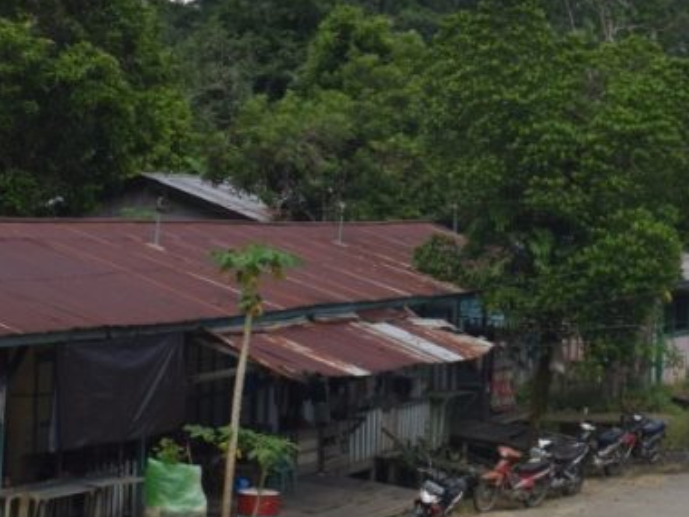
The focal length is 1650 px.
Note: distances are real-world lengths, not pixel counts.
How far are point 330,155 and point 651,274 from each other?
1001 cm

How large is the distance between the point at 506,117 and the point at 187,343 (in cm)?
735

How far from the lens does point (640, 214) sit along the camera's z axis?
22811 millimetres

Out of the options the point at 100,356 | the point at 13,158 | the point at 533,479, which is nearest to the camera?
the point at 100,356

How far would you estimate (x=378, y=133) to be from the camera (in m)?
31.8

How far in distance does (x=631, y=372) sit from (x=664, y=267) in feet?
23.1

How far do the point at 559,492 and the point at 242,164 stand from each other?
1240cm

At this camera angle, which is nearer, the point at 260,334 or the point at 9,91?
the point at 260,334

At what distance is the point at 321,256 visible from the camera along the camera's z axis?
23078mm

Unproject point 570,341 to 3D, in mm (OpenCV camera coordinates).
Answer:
(3856, 1424, 28144)

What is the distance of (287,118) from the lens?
30.8 m

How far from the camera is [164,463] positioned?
14832 mm

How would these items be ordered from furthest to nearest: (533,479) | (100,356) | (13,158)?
(13,158) → (533,479) → (100,356)

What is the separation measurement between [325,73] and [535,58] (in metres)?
16.8

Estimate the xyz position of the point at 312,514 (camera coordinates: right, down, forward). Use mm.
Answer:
(-336, 2715, 17506)

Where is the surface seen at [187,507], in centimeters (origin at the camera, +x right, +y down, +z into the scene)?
(-139, 221, 1465)

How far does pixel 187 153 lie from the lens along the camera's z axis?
3412 cm

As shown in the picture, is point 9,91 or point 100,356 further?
point 9,91

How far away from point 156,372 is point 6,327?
262cm

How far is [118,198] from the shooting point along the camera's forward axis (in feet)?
96.9

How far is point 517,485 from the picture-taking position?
19.4m

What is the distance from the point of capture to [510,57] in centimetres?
2304

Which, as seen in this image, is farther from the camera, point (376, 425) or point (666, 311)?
point (666, 311)
